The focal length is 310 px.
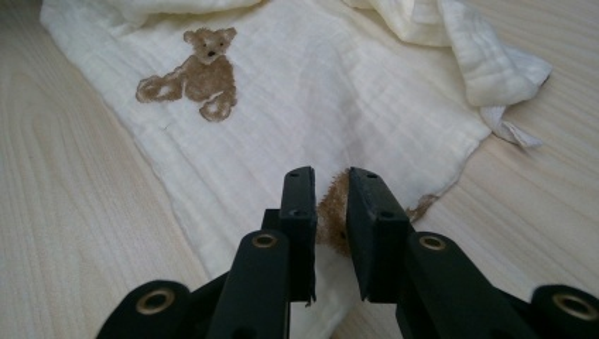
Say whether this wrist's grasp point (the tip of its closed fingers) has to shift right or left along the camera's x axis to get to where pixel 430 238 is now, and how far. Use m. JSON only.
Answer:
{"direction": "right", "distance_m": 0.021}

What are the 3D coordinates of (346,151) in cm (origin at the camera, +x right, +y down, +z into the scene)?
(2.4, -0.9, 15.2)

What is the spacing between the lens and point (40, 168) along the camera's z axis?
167 mm

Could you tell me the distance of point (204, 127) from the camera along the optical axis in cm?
17.1

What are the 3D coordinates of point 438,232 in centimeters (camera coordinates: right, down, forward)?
(6.0, 2.7, 13.2)

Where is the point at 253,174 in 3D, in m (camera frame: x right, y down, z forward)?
(-0.023, 0.003, 0.153)

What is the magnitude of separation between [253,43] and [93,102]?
10.7cm

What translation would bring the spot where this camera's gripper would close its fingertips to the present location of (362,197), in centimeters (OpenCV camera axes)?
(0.8, 0.1, -2.9)

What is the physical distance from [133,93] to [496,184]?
0.680ft

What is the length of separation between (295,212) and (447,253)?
3.5cm

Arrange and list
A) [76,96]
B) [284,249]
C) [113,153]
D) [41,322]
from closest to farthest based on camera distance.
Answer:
[284,249], [41,322], [113,153], [76,96]

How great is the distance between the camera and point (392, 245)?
72mm

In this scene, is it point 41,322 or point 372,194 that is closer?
point 372,194

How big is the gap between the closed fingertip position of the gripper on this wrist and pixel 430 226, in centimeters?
5.6

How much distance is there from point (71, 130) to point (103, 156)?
33mm

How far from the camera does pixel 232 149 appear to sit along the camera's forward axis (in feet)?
0.53

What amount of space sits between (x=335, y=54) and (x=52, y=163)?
0.17 m

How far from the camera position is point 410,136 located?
15.8cm

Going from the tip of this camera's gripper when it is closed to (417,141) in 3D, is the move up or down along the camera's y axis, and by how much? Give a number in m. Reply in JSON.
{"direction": "up", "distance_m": 0.021}

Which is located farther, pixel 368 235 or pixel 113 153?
pixel 113 153

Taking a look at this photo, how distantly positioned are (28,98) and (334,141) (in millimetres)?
199

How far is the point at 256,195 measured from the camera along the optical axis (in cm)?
14.7

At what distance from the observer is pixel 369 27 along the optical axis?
20.5cm

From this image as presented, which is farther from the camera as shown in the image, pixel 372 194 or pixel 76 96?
pixel 76 96

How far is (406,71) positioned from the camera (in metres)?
0.18

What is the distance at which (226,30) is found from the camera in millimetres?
214

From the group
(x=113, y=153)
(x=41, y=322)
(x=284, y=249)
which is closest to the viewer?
(x=284, y=249)
